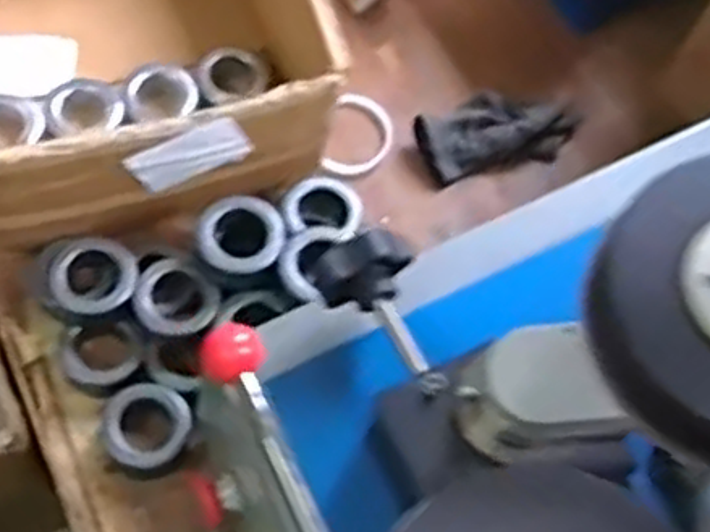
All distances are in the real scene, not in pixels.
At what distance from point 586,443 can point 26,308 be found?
503 millimetres

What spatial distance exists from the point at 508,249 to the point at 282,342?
0.536ft

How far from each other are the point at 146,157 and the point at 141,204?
0.252 feet

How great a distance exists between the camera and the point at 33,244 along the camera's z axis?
2.762ft

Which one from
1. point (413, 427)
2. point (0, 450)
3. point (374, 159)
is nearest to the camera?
point (413, 427)

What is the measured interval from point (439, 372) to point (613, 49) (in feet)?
1.967

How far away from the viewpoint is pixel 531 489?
400 mm

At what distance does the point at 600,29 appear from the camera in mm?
1057

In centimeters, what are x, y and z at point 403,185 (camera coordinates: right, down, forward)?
(4.5, -7.7, 95.3)

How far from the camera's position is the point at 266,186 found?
2.883ft

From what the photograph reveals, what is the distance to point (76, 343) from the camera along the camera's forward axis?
82.6cm

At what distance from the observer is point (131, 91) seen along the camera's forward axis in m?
0.907

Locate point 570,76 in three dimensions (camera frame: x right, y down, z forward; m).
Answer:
(0.221, -0.196, 1.053)

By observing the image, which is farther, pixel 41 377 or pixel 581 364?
pixel 41 377

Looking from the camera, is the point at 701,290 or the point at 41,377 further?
the point at 41,377

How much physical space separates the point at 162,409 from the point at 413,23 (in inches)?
19.75

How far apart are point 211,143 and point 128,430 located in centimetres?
24.1

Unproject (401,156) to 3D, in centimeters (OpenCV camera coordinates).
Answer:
(4.4, -10.5, 96.1)

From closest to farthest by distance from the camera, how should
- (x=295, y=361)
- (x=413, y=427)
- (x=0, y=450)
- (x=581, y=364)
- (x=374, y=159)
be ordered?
1. (x=581, y=364)
2. (x=413, y=427)
3. (x=295, y=361)
4. (x=0, y=450)
5. (x=374, y=159)

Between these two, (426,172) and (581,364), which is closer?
(581,364)

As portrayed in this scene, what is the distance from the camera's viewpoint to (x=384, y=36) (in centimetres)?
102.7

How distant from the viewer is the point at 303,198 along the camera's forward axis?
853 mm

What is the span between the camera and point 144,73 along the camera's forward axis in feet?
2.960
